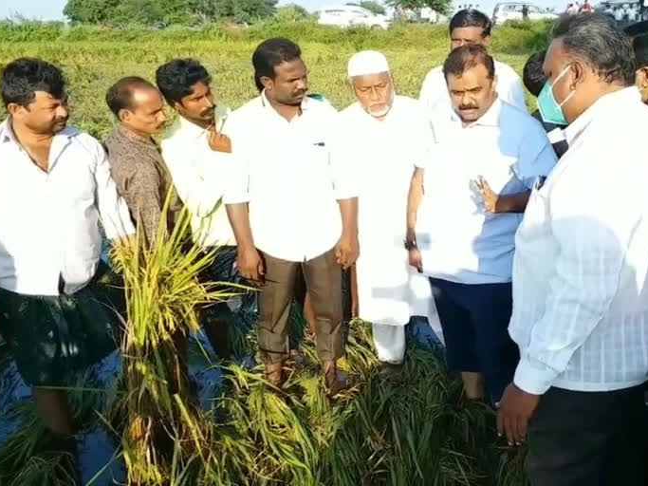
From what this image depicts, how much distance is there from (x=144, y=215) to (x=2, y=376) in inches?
56.6

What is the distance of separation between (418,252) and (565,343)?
1.24m

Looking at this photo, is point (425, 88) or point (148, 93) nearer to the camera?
point (148, 93)

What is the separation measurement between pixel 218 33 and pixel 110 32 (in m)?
4.04

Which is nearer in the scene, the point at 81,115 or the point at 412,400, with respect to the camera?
the point at 412,400

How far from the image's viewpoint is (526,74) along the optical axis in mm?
3158

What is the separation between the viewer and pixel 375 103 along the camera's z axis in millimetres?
2832

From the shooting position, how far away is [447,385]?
2878mm

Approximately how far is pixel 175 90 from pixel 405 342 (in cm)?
163

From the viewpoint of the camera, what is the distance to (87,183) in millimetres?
2508

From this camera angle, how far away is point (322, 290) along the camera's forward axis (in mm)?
2932

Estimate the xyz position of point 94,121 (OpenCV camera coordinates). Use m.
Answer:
(-3.04, -1.60, 8.82)

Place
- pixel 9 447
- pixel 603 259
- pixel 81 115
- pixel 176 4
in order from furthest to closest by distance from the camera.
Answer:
pixel 176 4 → pixel 81 115 → pixel 9 447 → pixel 603 259

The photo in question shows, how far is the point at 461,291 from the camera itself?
99.4 inches

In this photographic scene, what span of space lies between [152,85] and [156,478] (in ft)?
5.01

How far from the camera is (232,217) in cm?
280

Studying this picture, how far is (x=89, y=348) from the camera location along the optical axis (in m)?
2.64

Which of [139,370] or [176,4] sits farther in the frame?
[176,4]

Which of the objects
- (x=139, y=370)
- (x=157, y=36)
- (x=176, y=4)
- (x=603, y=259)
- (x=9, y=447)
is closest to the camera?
(x=603, y=259)

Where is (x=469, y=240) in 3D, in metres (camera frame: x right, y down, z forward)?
(0.53, -0.01, 2.45)

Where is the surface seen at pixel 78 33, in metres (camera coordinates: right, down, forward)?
(-9.20, -7.84, 24.99)

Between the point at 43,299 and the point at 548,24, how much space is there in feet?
92.0

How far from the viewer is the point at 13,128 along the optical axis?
241cm
